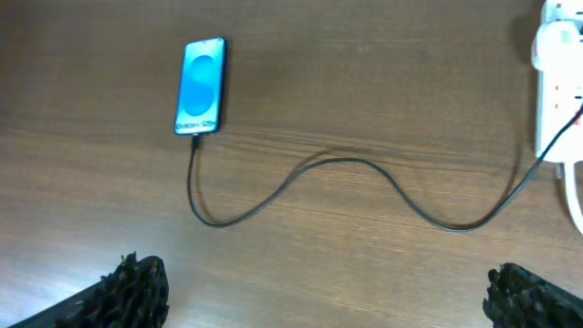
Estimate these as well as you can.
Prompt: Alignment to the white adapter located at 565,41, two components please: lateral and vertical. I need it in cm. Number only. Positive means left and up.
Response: -25.1, 2.7

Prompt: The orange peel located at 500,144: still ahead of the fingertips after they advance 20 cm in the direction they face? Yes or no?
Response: not in view

